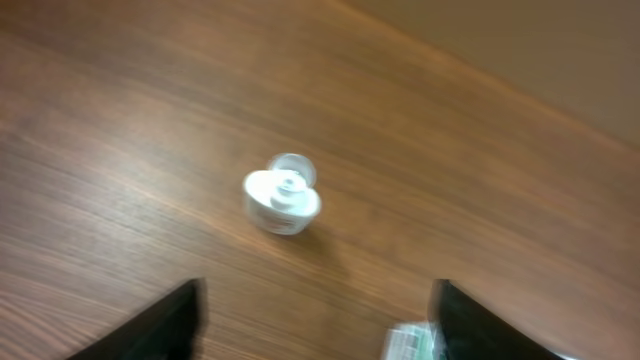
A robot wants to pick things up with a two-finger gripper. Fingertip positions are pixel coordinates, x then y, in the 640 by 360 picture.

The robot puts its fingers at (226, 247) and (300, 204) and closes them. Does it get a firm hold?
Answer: No

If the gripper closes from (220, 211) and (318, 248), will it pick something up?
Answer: No

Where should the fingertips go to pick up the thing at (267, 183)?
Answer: [[237, 173], [331, 207]]

